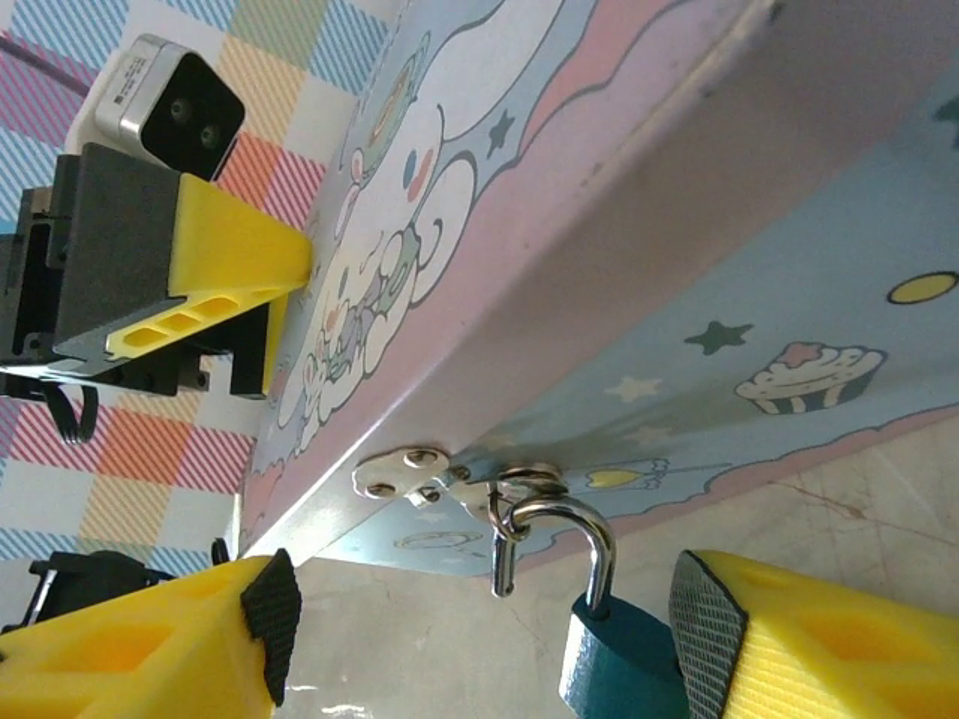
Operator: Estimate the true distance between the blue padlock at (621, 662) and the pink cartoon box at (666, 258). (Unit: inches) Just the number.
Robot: 2.9
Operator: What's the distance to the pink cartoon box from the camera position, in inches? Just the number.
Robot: 2.2
